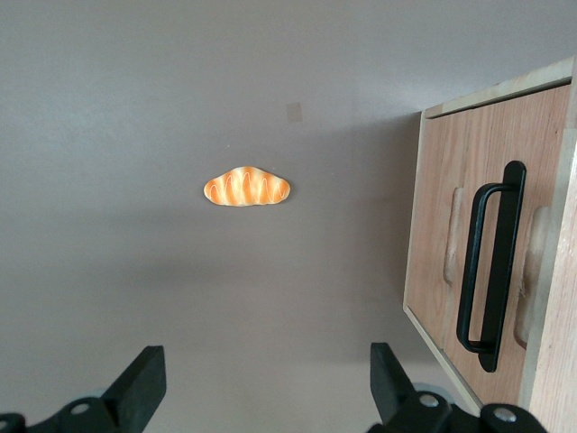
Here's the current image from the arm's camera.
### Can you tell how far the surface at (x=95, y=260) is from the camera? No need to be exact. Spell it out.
sixty-one centimetres

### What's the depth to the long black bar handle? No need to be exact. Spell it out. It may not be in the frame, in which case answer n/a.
thirty-four centimetres

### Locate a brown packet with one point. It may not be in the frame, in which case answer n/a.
n/a

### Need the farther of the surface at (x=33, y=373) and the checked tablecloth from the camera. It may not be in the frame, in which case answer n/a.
n/a

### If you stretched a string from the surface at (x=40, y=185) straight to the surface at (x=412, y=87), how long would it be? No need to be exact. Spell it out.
sixty-three centimetres

